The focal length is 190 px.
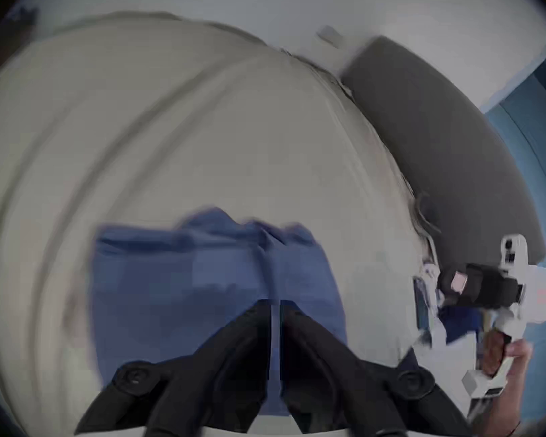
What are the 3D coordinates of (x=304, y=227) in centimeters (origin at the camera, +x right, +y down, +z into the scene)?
(4.6, 1.3, 28.3)

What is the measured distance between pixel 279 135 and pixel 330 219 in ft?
0.632

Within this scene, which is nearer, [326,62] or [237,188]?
[237,188]

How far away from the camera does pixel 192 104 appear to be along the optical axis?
0.912 feet

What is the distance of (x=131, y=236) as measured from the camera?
15.3cm

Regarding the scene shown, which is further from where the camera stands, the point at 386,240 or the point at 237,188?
the point at 386,240

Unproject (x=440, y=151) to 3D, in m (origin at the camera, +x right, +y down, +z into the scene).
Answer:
(0.698, -0.283, 0.563)

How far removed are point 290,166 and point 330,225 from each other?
0.127 meters

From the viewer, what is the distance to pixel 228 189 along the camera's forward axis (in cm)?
24.3

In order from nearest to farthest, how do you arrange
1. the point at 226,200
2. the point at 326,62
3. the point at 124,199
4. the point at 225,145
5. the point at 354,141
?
the point at 124,199
the point at 226,200
the point at 225,145
the point at 354,141
the point at 326,62

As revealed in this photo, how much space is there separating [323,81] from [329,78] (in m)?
0.258

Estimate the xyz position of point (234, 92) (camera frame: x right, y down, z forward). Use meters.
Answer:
(-0.086, -0.277, 0.357)

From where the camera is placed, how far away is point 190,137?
24.6cm

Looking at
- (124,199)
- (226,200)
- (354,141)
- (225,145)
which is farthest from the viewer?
(354,141)

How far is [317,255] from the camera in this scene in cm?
27.0

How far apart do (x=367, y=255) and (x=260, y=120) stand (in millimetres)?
342

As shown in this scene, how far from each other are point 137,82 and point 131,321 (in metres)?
0.381

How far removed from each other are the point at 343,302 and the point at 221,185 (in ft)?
0.802

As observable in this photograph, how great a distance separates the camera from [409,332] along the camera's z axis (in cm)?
31.6

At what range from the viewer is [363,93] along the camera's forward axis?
2.997 feet

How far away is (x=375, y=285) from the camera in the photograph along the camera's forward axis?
0.318 m

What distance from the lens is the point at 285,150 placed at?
34.6 cm

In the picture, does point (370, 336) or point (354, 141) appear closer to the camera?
point (370, 336)
